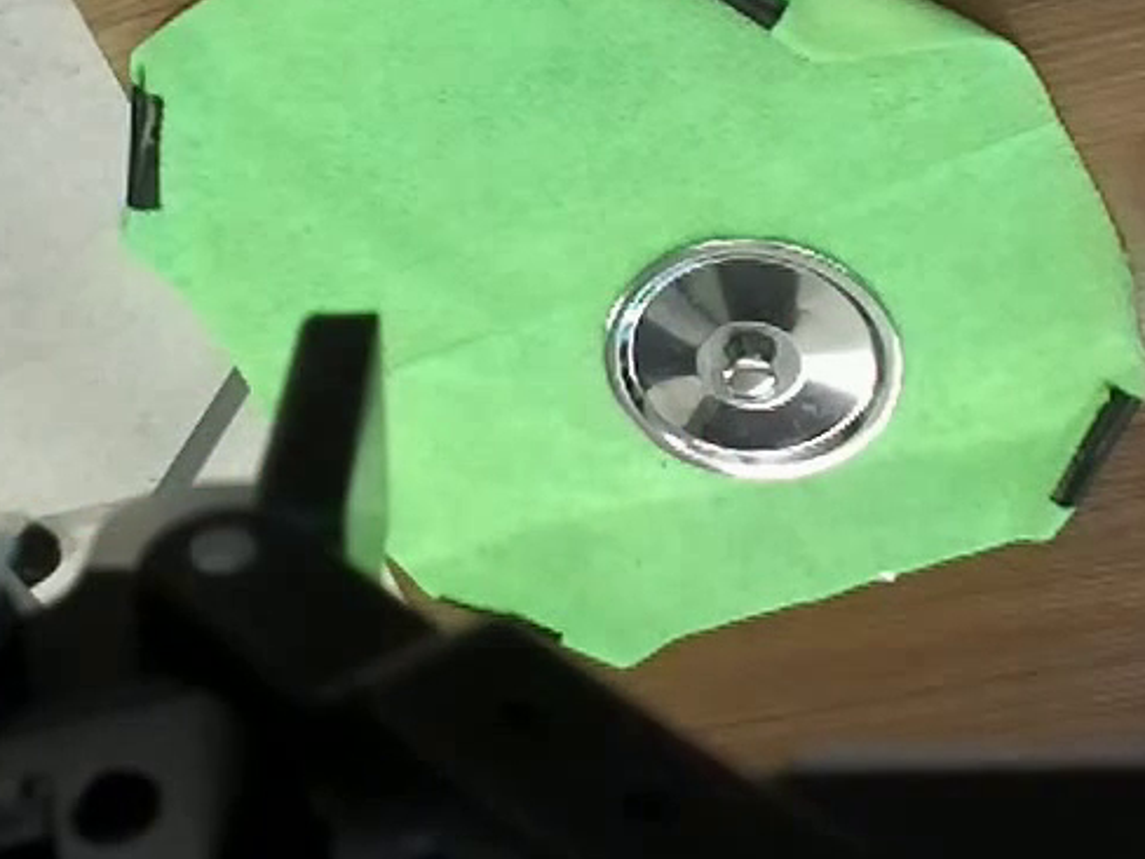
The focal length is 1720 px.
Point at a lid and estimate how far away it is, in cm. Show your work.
Position in the image: (749, 334)
Opposite edges: (608, 360), (899, 360)
Size in pixels = 899 - 608 = 291 px
Actual size ≈ 9.7 cm
Distance from the camera = focal length × actual size / size in pixels = 1720 × 9.7 / 291 = 57.3 cm
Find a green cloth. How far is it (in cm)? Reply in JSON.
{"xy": [479, 116], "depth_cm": 54.8}
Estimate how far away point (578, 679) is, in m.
0.09
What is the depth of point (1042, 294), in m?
0.55
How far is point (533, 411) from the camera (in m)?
0.60
